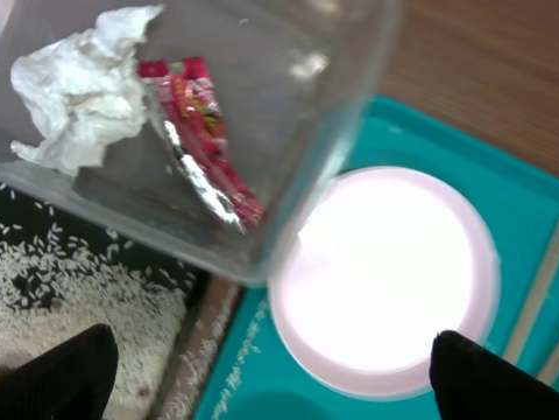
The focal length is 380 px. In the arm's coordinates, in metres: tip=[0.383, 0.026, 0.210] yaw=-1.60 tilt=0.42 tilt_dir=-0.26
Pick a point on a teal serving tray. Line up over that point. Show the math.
Teal serving tray: at (260, 389)
Where the gripper would land: (252, 260)
Gap right in the picture ≈ 0.011 m
Gap up in the picture ≈ -0.127 m
Picture right, in the arm's axes = (cos(yaw), sin(yaw)) = (cos(-1.60), sin(-1.60)) = (-0.029, -1.000)
Picture up, in the arm's axes = (-sin(yaw), cos(yaw)) = (1.000, -0.029)
Move = gap right × picture right + gap up × picture up = 0.011 × (-0.029, -1.000) + (-0.127) × (1.000, -0.029) = (-0.127, -0.007) m
New position = tip + move = (0.383, 0.026) + (-0.127, -0.007) = (0.256, 0.019) m
Distance to move = √((-0.127)² + (-0.007)²) = 0.127 m
Lined up to begin with (within 0.02 m)? 0.127 ≥ 0.02, so no
